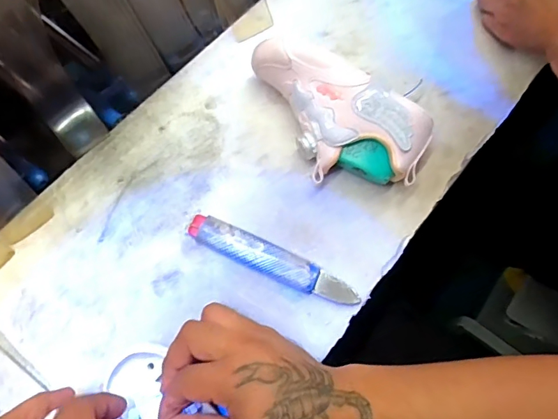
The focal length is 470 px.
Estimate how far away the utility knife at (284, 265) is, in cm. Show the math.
Edge pixels: (190, 222), (359, 302)
True size across the line of sight ≈ 16.7 cm
Size in the image = √((359 - 190)² + (302 - 222)²) = 187 px
Depth = focal length · true size / size in the image = 470 · 16.7 / 187 = 42.0 cm
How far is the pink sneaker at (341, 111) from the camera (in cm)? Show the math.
Edge pixels: (251, 59), (418, 162)
True size across the line of sight ≈ 18.4 cm
Size in the image = √((418 - 251)² + (162 - 59)²) = 196 px
Depth = focal length · true size / size in the image = 470 · 18.4 / 196 = 44.1 cm
